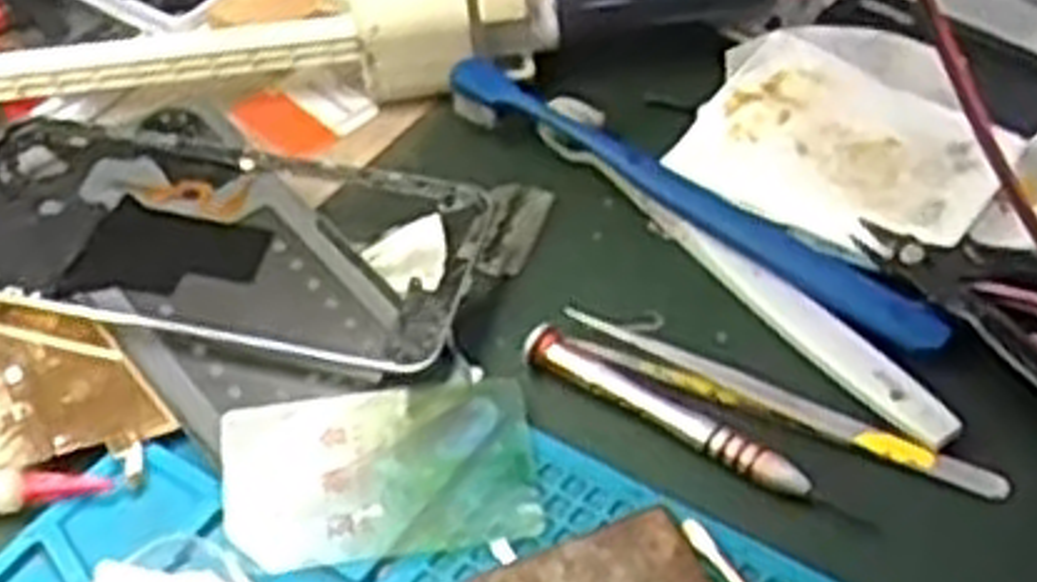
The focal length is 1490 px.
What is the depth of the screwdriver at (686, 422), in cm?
42.8
